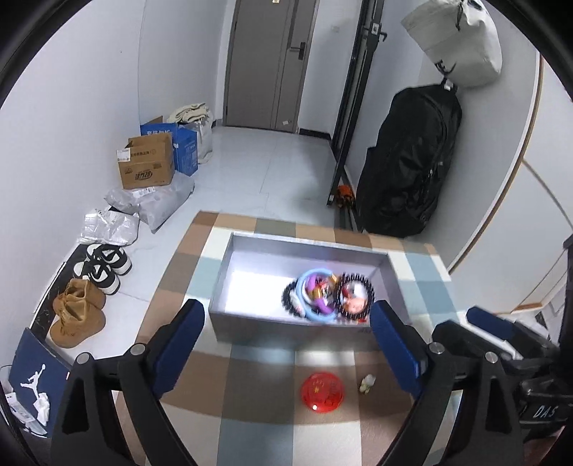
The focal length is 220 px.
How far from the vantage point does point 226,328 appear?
0.172 meters

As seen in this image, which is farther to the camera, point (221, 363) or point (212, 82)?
point (212, 82)

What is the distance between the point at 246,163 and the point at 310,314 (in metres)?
1.436

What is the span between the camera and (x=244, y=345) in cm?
19.6

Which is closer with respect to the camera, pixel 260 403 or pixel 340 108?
pixel 260 403

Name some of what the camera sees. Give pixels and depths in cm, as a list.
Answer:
- grey box (250, 322): 16.2 cm
- checked bench (258, 415): 14.7 cm

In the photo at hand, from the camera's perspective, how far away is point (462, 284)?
1.505ft

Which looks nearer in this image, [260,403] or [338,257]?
[260,403]

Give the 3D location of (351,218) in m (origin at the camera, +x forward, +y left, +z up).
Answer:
(1.081, -0.335, 0.129)

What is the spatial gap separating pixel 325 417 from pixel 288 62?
2499mm

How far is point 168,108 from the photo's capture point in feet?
3.723

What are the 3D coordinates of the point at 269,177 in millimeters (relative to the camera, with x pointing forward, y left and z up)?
(1345, 105, 420)

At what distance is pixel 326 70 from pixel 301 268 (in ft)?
7.650

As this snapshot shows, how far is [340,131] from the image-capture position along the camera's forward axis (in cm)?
190.1

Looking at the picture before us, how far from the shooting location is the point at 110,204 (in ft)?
2.606

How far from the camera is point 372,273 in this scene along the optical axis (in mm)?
257

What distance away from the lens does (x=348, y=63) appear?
63.55 inches

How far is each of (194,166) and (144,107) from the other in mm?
519
